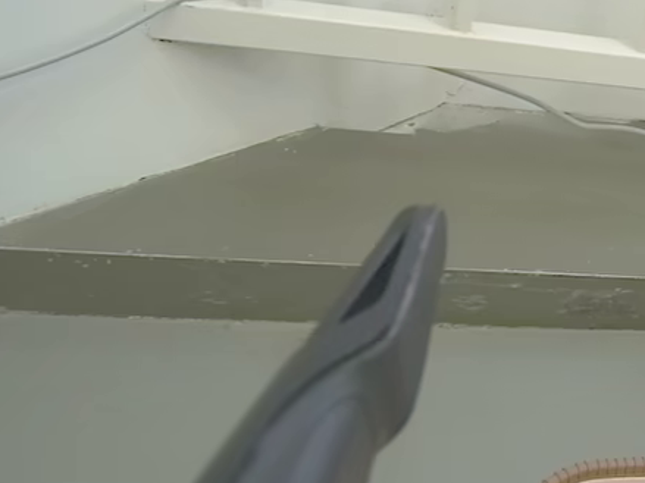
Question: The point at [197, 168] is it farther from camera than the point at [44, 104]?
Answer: yes

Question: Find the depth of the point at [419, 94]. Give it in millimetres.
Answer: about 955 millimeters

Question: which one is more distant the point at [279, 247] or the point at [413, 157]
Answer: the point at [413, 157]

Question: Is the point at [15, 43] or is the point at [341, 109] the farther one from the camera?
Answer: the point at [341, 109]

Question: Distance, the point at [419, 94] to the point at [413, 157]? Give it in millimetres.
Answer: about 157 millimeters

